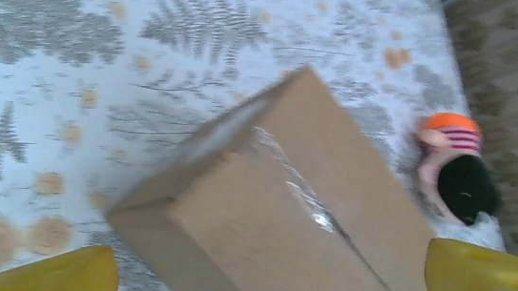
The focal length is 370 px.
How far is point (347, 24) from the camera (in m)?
0.57
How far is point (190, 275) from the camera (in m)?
0.23
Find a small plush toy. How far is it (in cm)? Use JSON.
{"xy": [455, 183], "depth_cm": 49.2}
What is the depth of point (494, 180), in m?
0.73
